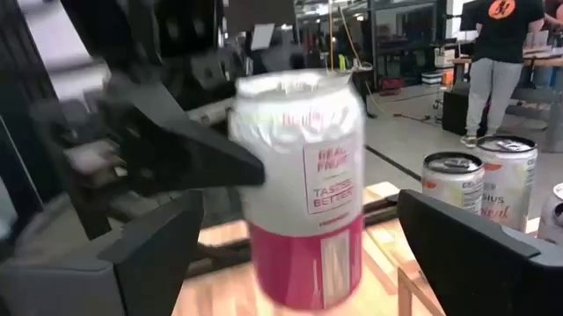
> Left or right: which way must the jaws travel to line up with the tall white can at (x=507, y=152)?
Right
> Checking: how far is the tall white can at (x=507, y=152) from my camera right now, in mm? A rough figure will do.
Around 302 millimetres
> distance left right from fingers to the lid at (x=446, y=162), in mm? A rough figure will do.
Right 164 millimetres
